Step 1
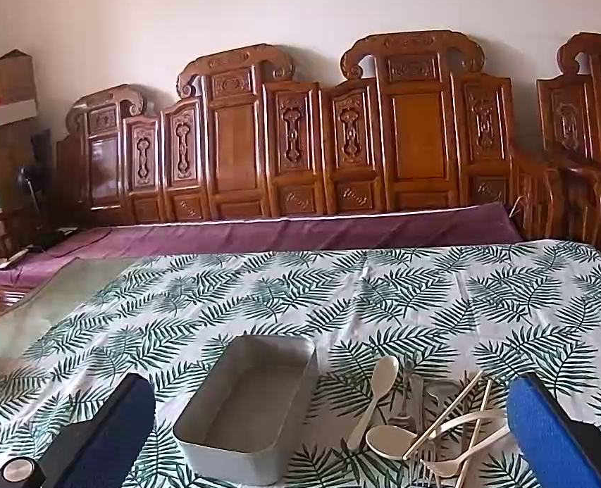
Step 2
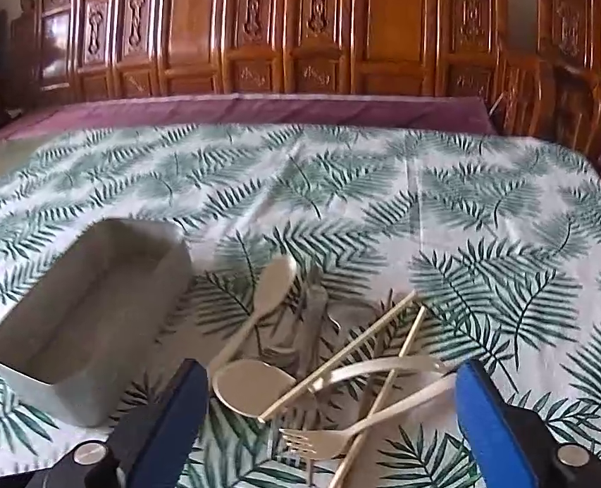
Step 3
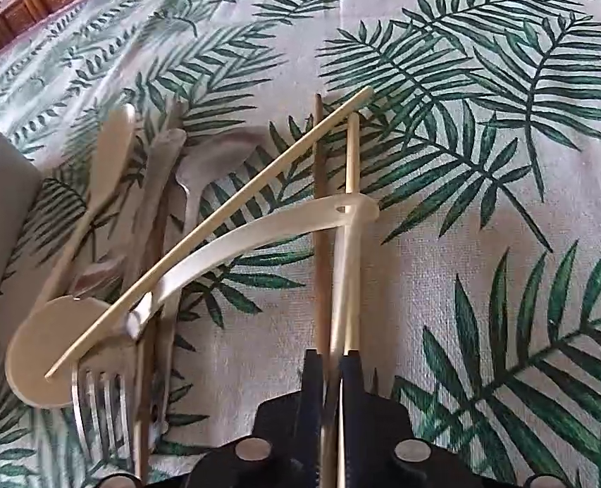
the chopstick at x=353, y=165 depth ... 0.18 m
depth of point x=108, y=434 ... 0.15 m
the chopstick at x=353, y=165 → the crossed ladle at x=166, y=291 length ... 0.09 m
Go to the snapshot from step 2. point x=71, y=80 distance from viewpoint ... 1.57 m
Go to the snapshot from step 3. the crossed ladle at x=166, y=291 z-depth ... 0.16 m
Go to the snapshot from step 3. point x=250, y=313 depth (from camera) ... 0.16 m
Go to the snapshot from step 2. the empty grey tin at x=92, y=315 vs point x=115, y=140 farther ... point x=115, y=140
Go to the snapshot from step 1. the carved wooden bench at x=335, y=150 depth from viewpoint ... 1.57 m
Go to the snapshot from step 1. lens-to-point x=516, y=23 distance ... 1.29 m
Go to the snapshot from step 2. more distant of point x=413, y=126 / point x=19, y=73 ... point x=19, y=73
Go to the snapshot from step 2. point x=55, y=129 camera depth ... 1.34 m
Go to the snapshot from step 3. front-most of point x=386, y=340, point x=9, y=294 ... point x=386, y=340
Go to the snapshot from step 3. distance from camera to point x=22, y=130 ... 0.36 m
